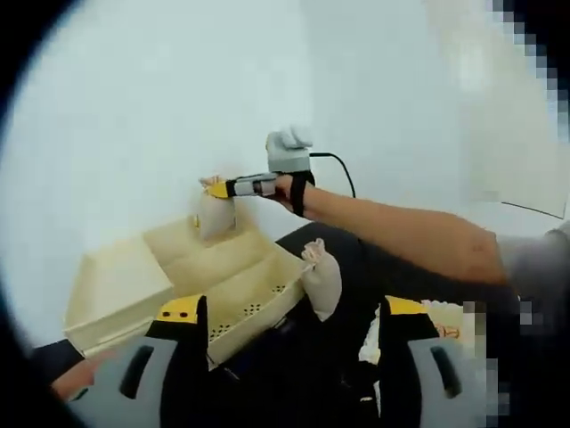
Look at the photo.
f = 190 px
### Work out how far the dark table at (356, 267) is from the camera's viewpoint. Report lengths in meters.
It's about 0.389 meters away.

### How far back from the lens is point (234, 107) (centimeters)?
It's about 38.6 centimeters away.

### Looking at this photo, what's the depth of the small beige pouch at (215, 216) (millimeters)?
Estimated at 304 millimeters.

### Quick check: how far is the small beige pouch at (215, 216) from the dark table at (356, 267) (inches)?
~12.2 inches

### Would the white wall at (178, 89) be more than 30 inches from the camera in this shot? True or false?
False

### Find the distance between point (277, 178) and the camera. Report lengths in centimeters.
The camera is 27.1 centimeters from point (277, 178).

